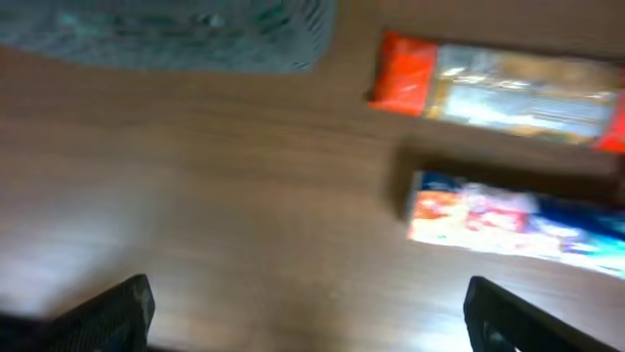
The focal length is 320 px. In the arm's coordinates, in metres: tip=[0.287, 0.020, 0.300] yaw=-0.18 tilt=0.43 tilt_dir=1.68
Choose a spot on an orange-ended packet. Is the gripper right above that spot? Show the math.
Orange-ended packet: at (498, 93)
Where the gripper would land: (341, 199)
Gap right in the image ≈ 0.167 m
Gap up in the image ≈ 0.121 m
Image right, in the arm's axes = (cos(yaw), sin(yaw)) = (cos(-0.18), sin(-0.18)) = (0.984, -0.179)
Image up, in the arm's axes = (-sin(yaw), cos(yaw)) = (0.179, 0.984)
Move = gap right × image right + gap up × image up = 0.167 × (0.984, -0.179) + 0.121 × (0.179, 0.984) = (0.186, 0.089) m
Goal = tip + move = (0.287, 0.020) + (0.186, 0.089) = (0.473, 0.109) m
Distance to move = √(0.186² + 0.089²) = 0.206 m
Lined up (within 0.02 m)? 0.206 ≥ 0.02, so no
